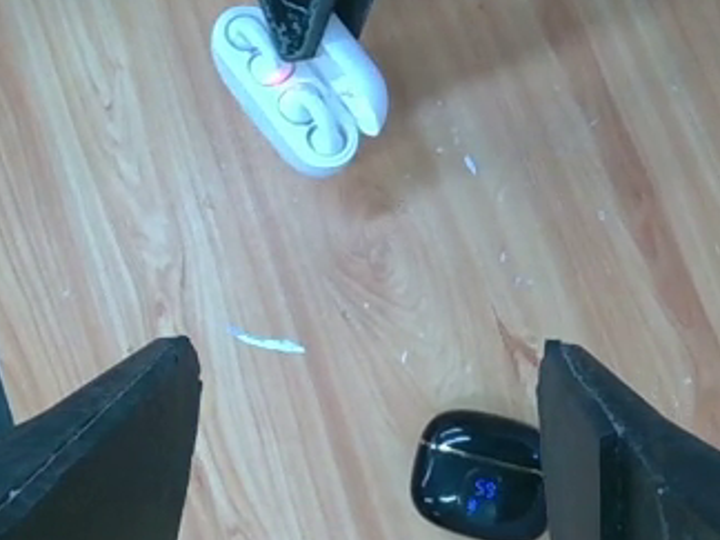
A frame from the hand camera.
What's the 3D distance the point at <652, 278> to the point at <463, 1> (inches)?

5.2 in

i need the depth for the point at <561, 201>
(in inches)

14.4 in

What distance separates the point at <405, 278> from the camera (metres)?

0.374 m

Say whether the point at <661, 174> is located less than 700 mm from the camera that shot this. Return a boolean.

true

